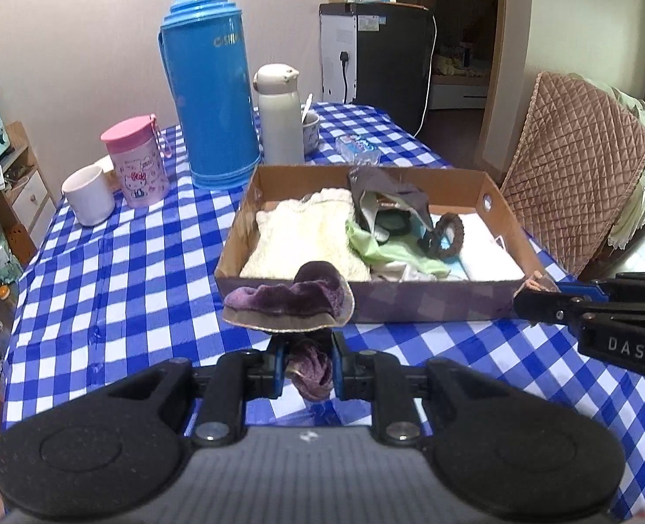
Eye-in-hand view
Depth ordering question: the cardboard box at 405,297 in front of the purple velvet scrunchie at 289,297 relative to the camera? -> No.
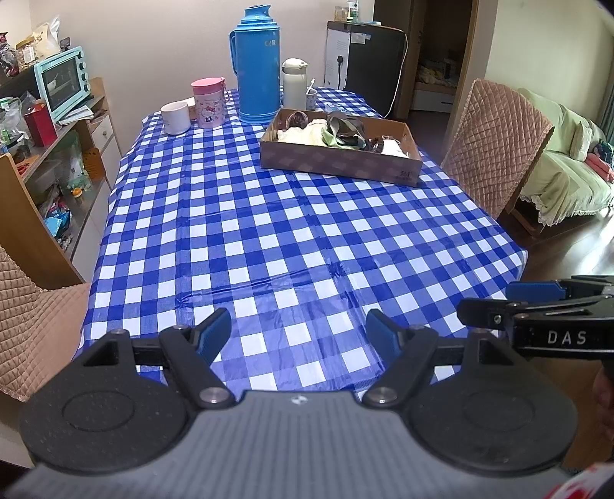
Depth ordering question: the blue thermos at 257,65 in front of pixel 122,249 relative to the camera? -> No.
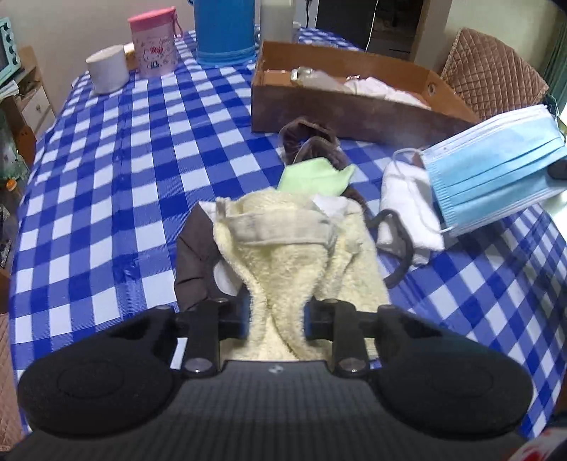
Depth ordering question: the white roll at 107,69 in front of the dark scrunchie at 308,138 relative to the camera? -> No.
